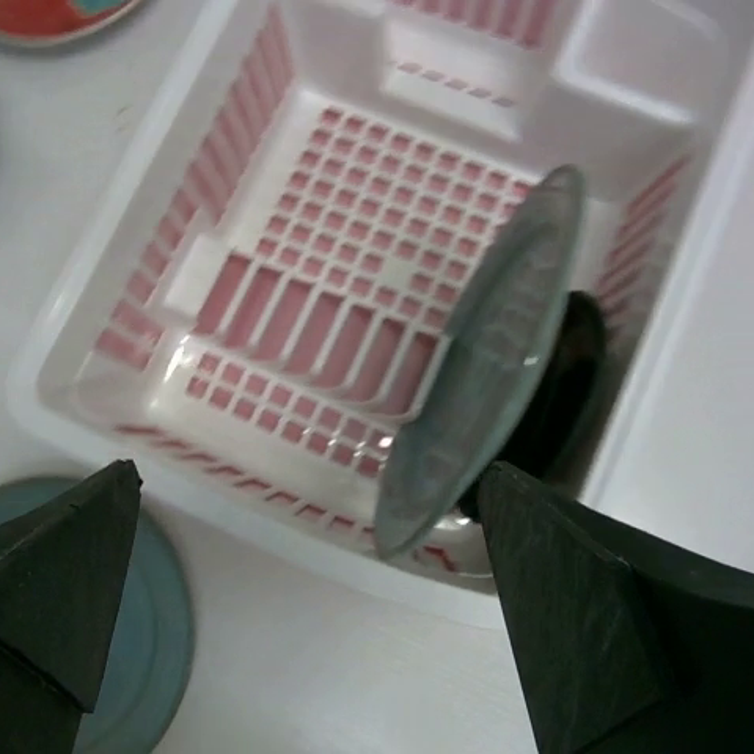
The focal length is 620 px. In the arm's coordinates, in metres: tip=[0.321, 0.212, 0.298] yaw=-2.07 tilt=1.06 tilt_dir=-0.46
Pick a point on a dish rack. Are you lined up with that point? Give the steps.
Dish rack: at (237, 336)
Spot straight below the gripper: (347, 500)
Gap right in the image ≈ -0.075 m
Gap up in the image ≈ 0.115 m
Image right, in the arm's axes = (cos(yaw), sin(yaw)) = (cos(-2.07), sin(-2.07)) = (-0.479, -0.878)
Image up, in the arm's axes = (-sin(yaw), cos(yaw)) = (0.878, -0.479)
Move = gap right × image right + gap up × image up = -0.075 × (-0.479, -0.878) + 0.115 × (0.878, -0.479) = (0.137, 0.011) m
New position = tip + move = (0.321, 0.212) + (0.137, 0.011) = (0.458, 0.223) m
Distance to move = √(0.137² + 0.011²) = 0.137 m
Lined up (within 0.02 m)? 0.137 ≥ 0.02, so no
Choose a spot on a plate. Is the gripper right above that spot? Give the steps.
Plate: at (150, 658)
Spot straight below the gripper: (347, 500)
Gap right in the image ≈ -0.142 m
Gap up in the image ≈ -0.109 m
Image right, in the arm's axes = (cos(yaw), sin(yaw)) = (cos(-2.07), sin(-2.07)) = (-0.479, -0.878)
Image up, in the arm's axes = (-sin(yaw), cos(yaw)) = (0.878, -0.479)
Move = gap right × image right + gap up × image up = -0.142 × (-0.479, -0.878) + (-0.109) × (0.878, -0.479) = (-0.028, 0.177) m
New position = tip + move = (0.321, 0.212) + (-0.028, 0.177) = (0.293, 0.389) m
Distance to move = √((-0.028)² + 0.177²) = 0.179 m
Lined up (within 0.02 m)? 0.179 ≥ 0.02, so no
